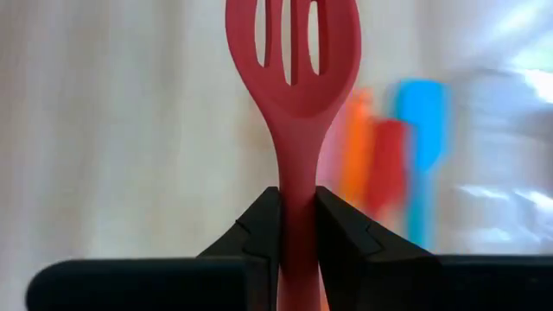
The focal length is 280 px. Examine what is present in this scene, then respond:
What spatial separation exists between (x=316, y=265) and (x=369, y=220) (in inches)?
1.09

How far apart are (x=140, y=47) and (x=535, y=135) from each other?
0.952 feet

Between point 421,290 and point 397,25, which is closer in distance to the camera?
point 421,290

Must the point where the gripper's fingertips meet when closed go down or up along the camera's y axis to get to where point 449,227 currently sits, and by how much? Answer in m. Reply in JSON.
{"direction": "down", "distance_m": 0.031}

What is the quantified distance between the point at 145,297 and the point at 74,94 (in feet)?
0.635

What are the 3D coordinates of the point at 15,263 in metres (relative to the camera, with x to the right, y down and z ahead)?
(-0.155, 0.063, 0.165)

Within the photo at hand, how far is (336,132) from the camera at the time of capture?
0.188m

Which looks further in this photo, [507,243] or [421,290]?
[507,243]

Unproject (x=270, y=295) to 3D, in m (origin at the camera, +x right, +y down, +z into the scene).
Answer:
(-0.002, 0.035, 0.071)

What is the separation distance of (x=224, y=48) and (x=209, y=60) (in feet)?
0.044

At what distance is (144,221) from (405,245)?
15.9 centimetres

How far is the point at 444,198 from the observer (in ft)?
0.634

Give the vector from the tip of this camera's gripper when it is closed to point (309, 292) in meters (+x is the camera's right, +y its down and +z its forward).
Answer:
(0.000, 0.025, -0.019)

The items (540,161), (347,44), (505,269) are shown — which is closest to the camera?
(505,269)

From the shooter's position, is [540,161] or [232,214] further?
[540,161]

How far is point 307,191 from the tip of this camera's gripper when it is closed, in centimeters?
2.0

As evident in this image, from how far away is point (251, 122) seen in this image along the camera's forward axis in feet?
0.620

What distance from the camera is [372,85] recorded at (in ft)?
0.658

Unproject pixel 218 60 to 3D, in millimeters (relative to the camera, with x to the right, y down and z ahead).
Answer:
(-40, -66, 192)

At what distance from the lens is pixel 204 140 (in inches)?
7.26

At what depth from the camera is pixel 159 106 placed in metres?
0.185

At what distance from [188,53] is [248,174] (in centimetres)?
9.2

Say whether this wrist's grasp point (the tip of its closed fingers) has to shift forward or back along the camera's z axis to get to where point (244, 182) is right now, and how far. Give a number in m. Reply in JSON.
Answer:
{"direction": "forward", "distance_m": 0.074}

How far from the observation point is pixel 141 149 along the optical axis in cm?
18.0

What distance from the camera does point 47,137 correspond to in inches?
6.92

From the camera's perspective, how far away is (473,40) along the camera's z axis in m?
0.213

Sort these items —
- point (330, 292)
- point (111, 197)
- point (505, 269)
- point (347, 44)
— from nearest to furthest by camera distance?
1. point (505, 269)
2. point (330, 292)
3. point (347, 44)
4. point (111, 197)
